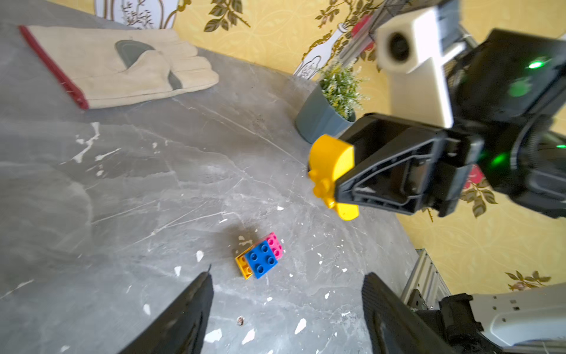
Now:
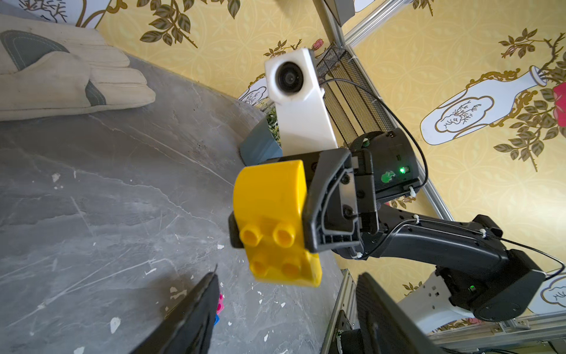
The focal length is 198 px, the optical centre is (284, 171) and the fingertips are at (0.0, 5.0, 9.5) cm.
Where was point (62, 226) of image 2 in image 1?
[161, 180]
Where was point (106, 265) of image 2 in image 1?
[191, 211]
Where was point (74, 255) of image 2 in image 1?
[170, 201]
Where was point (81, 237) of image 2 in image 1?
[173, 188]
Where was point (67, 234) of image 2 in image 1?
[164, 185]
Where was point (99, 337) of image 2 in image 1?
[189, 262]
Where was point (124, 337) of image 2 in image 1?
[206, 266]
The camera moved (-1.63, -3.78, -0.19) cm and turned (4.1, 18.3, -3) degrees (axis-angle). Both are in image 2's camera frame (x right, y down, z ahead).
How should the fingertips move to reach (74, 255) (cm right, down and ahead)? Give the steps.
Match in image 1: (170, 201)
Lens distortion: small, but non-square pixels can throw off triangulation
Depth by eye ≈ 21.2 cm
Right of the camera ≈ -22.6 cm
Down from the camera ≈ 8.5 cm
From the fingertips = (right, down, depth) - fingertips = (-22.6, 8.5, 21.2) - (0.0, 5.0, 9.5) = (-22.6, 3.5, 11.7) cm
Would closing now pinch that exact spot? no
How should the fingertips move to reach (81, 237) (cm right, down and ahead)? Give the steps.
Match in image 1: (173, 188)
Lens distortion: small, but non-square pixels can throw off triangulation
Depth by eye ≈ 22.3 cm
Right of the camera ≈ -23.0 cm
Down from the camera ≈ 7.0 cm
From the fingertips = (right, down, depth) - fingertips = (-23.0, 7.0, 22.3) - (0.0, 5.0, 9.5) = (-23.0, 2.0, 12.8) cm
Would closing now pinch that exact spot? no
